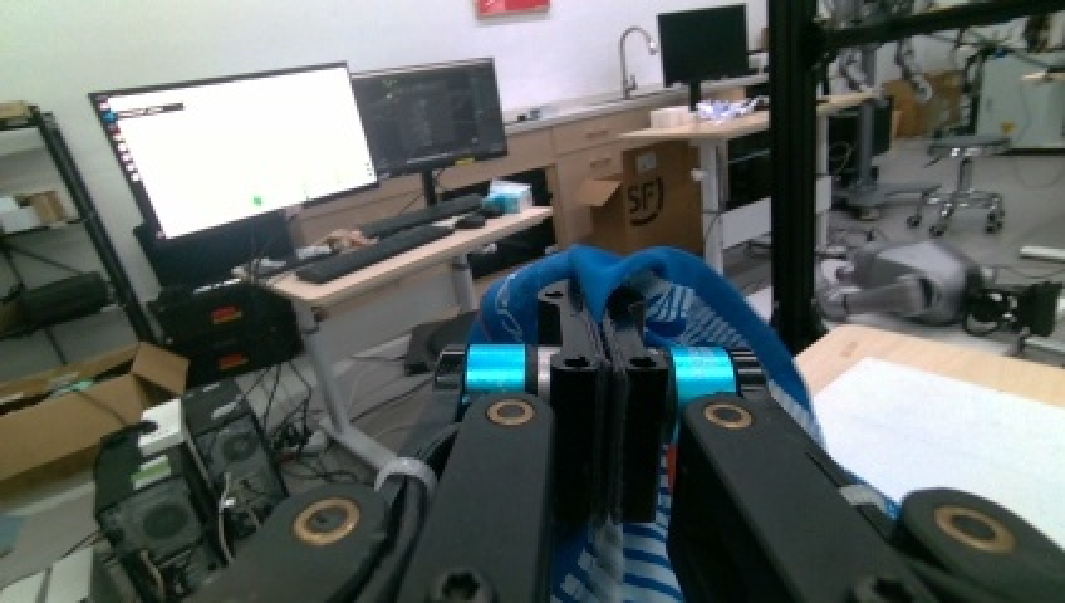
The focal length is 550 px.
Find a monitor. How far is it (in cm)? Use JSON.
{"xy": [237, 146], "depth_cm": 138.0}
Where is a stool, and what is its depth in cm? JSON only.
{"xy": [980, 144], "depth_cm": 256.1}
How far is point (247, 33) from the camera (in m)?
2.42
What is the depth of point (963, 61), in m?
4.14
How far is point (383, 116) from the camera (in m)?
1.67
